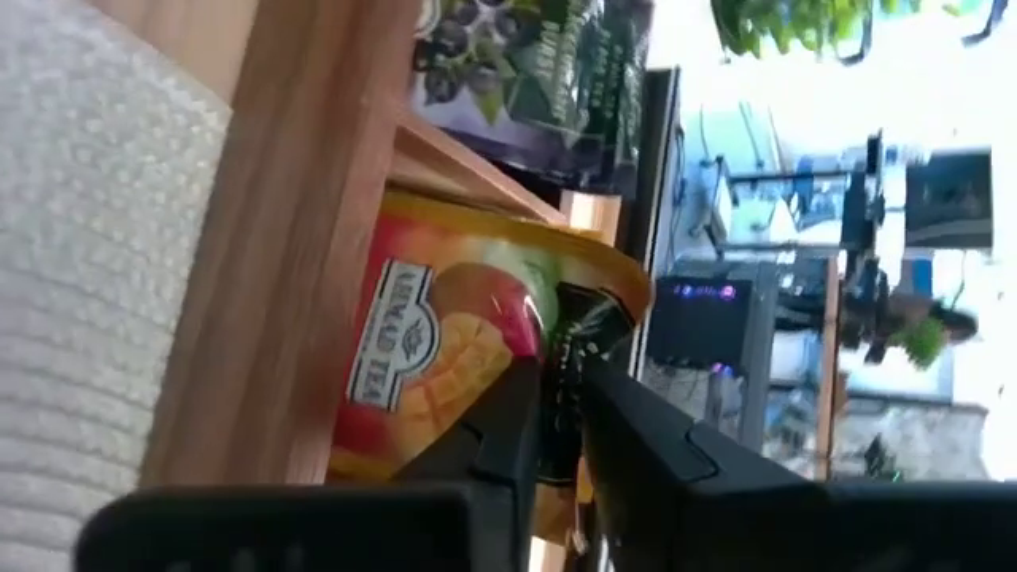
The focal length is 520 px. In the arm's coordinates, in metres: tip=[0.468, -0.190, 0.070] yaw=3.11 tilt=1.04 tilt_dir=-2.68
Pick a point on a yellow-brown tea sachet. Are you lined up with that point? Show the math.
Yellow-brown tea sachet: pixel (447, 340)
Going straight down, the gripper lands at: (351, 359)
Gap right in the picture: about -0.014 m, ignoring height (the point only appears right of the landing spot because of the viewpoint)
Gap up in the picture: about 0.008 m
Picture right, in the arm's axes = (cos(yaw), sin(yaw)) = (cos(3.11), sin(3.11)) = (-1.000, 0.032)
Picture up, in the arm's axes = (-sin(yaw), cos(yaw)) = (-0.032, -1.000)
Move = gap right * picture right + gap up * picture up = -0.014 * (-1.000, 0.032) + 0.008 * (-0.032, -1.000) = (0.014, -0.008) m
Goal = tip + move = (0.468, -0.190) + (0.014, -0.008) = (0.482, -0.198) m
Distance to move = sqrt(0.014^2 + (-0.008)^2) = 0.016 m
Lined up (within 0.02 m)? 0.016 < 0.02, so yes
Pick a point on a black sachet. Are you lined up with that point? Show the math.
Black sachet: pixel (533, 65)
Going straight down, the gripper lands at: (351, 359)
Gap right in the picture: about 0.015 m
Gap up in the picture: about 0.078 m
Picture right, in the arm's axes = (cos(yaw), sin(yaw)) = (cos(3.11), sin(3.11)) = (-1.000, 0.032)
Picture up, in the arm's axes = (-sin(yaw), cos(yaw)) = (-0.032, -1.000)
Move = gap right * picture right + gap up * picture up = 0.015 * (-1.000, 0.032) + 0.078 * (-0.032, -1.000) = (-0.017, -0.078) m
Goal = tip + move = (0.468, -0.190) + (-0.017, -0.078) = (0.451, -0.268) m
Distance to move = sqrt((-0.017)^2 + (-0.078)^2) = 0.080 m
Lined up (within 0.02 m)? 0.080 >= 0.02, so no
